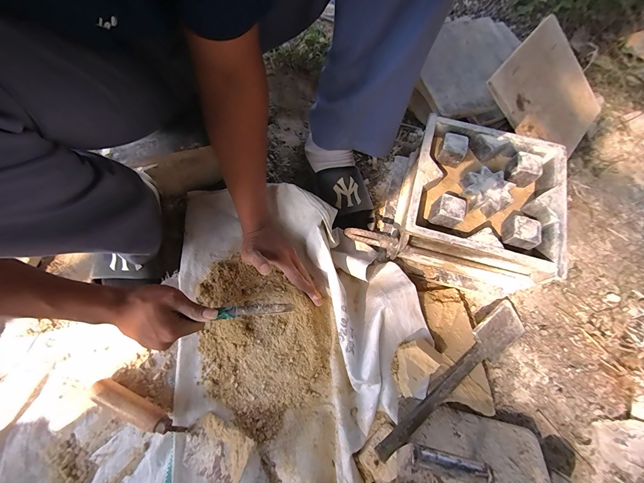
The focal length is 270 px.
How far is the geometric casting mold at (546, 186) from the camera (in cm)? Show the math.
Opposite edges: (412, 184), (566, 221)
Physical size ~ 26.7 cm
Size in pixels = sqrt((566 - 412)**2 + (221 - 184)**2) = 158 px
Depth = focal length * physical size / size in pixels = 270 * 26.7 / 158 = 45.6 cm
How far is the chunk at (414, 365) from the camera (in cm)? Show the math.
Opposite edges: (419, 340), (419, 399)
Physical size ~ 9.1 cm
Size in pixels = 399 - 340 = 59 px
Depth = focal length * physical size / size in pixels = 270 * 9.1 / 59 = 41.6 cm
